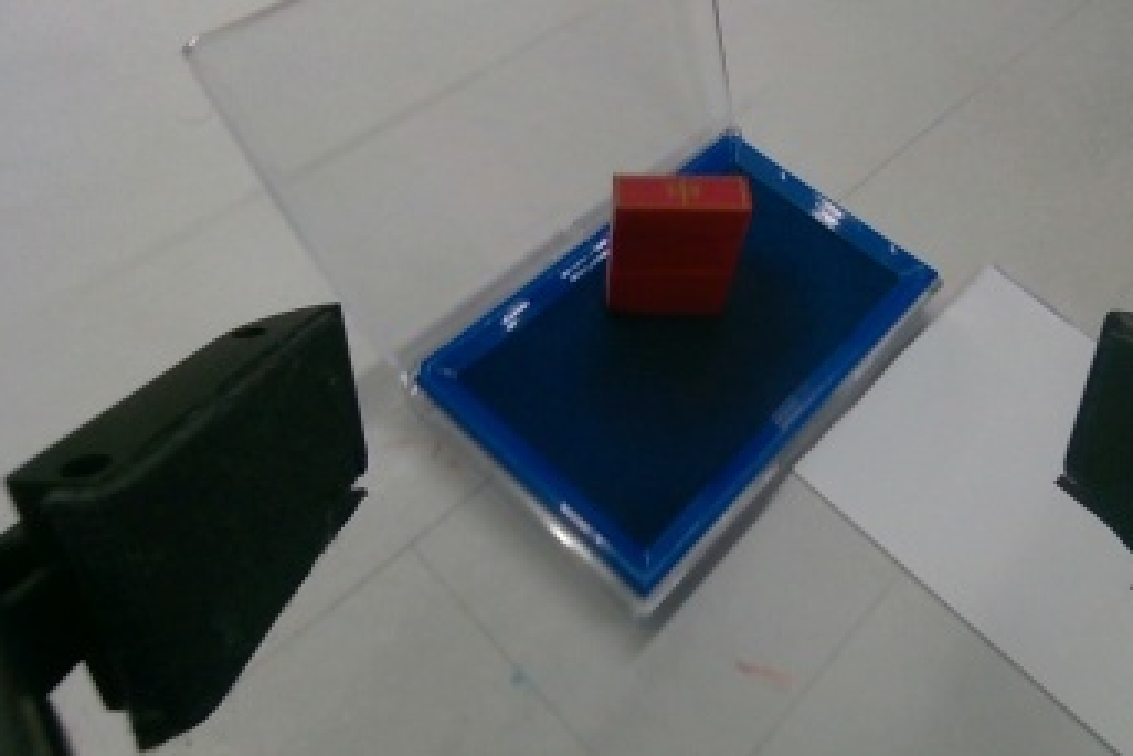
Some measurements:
Q: The red block near (677, 213) — depth?
A: 168 millimetres.
Q: I'm about to grab the red block near (677, 213). How wide is it?
A: 32 millimetres.
